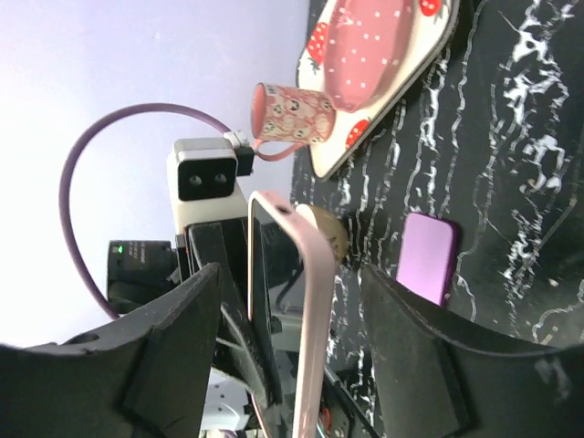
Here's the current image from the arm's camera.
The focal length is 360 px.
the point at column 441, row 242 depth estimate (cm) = 35.9
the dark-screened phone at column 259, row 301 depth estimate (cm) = 19.7
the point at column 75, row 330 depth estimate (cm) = 75.6
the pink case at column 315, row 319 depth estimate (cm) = 13.7
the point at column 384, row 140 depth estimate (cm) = 45.8
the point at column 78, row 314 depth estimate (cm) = 74.8
